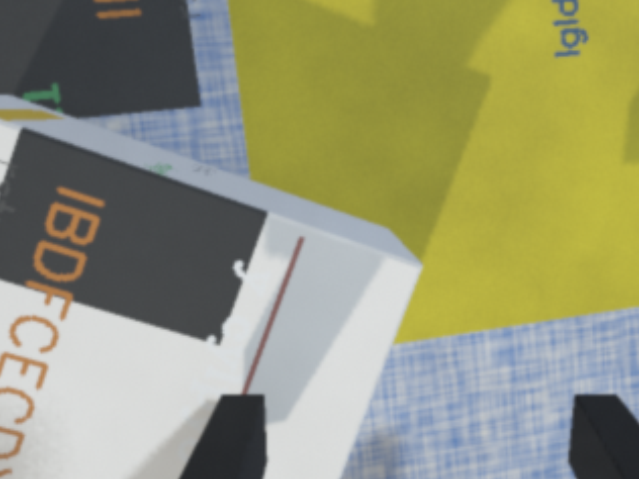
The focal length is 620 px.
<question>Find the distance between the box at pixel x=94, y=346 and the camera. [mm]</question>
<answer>120</answer>
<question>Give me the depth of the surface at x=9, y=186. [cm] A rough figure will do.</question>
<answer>11</answer>
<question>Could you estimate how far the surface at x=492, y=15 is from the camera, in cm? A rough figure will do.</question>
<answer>15</answer>
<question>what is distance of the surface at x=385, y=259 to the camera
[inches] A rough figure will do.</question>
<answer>5</answer>
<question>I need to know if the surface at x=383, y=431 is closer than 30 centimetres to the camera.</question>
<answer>Yes</answer>
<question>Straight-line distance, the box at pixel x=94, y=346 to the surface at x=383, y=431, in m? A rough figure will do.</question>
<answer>0.09</answer>
